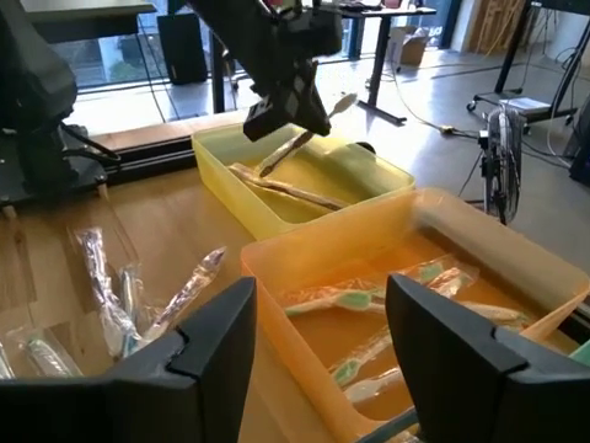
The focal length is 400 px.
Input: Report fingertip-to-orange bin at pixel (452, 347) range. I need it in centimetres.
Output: 4
